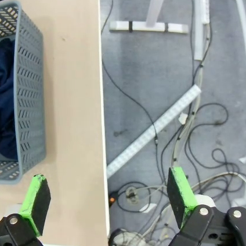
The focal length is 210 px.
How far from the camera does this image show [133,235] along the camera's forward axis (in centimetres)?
130.3

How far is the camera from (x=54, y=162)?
41.9cm

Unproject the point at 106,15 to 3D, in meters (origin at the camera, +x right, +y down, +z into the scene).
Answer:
(-0.101, -0.717, 1.276)

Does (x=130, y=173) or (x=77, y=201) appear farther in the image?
(x=130, y=173)

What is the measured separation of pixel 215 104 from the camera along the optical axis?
1.262 meters

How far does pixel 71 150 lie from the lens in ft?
1.372

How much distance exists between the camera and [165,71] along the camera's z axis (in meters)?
1.262

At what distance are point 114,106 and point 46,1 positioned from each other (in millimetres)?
879

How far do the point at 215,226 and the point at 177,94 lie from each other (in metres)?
1.226

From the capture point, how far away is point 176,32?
4.139 ft

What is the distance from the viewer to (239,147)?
125.5 cm

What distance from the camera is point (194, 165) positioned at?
127.9 cm

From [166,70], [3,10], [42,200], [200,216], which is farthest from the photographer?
[166,70]

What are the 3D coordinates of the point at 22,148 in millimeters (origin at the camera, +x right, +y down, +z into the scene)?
(-156, 39, 299)

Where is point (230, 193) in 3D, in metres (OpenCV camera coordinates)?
(0.740, 0.475, 1.256)

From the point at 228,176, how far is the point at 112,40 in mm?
1169

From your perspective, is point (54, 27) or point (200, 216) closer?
point (200, 216)

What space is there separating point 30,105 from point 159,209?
120.3 centimetres

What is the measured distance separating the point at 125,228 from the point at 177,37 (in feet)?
4.324

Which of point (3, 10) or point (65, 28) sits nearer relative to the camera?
point (3, 10)

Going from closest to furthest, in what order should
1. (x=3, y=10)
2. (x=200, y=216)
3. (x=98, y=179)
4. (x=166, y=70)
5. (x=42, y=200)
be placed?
(x=200, y=216) < (x=42, y=200) < (x=3, y=10) < (x=98, y=179) < (x=166, y=70)

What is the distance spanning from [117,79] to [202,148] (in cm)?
69.0

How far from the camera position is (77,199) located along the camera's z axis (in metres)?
0.417
